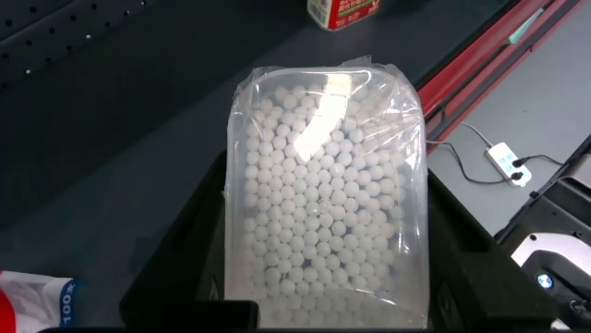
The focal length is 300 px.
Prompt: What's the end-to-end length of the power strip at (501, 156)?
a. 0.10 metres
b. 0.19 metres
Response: b

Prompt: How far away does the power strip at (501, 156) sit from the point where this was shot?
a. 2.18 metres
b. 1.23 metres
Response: b

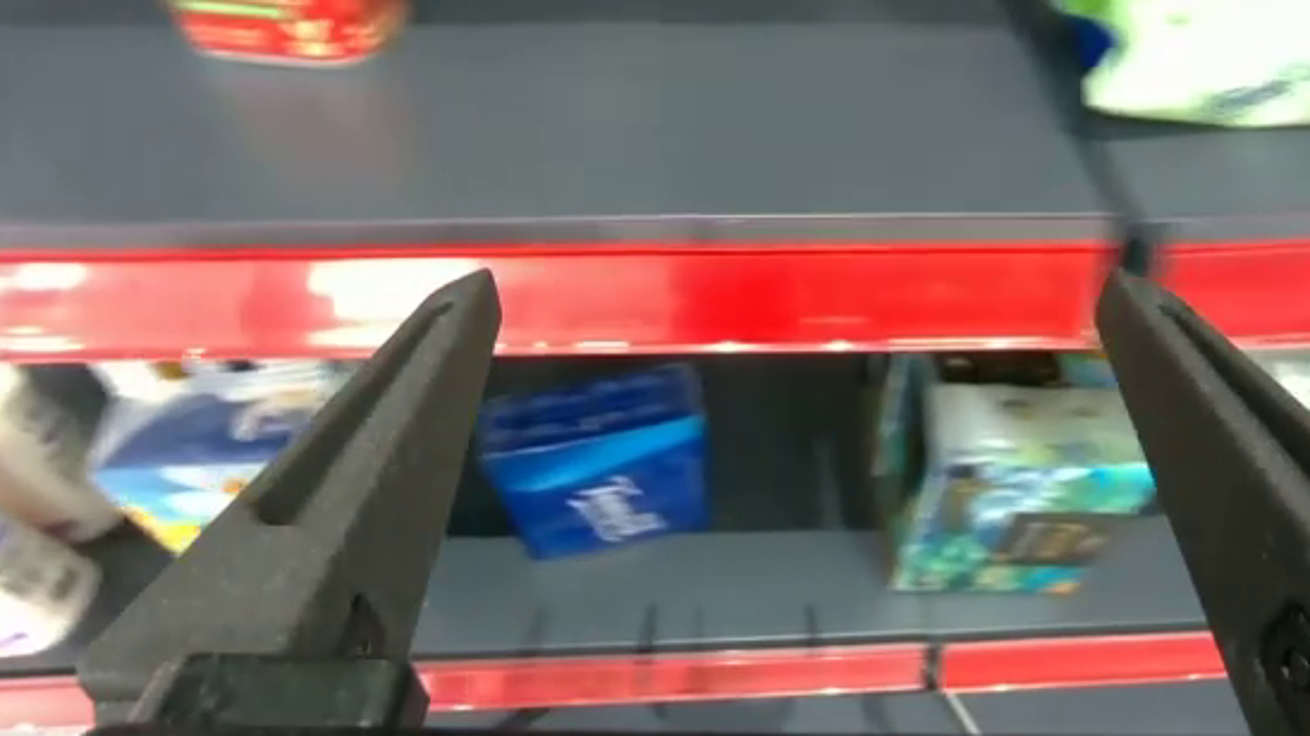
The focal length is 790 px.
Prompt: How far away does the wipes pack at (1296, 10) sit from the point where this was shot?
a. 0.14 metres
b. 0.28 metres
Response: b

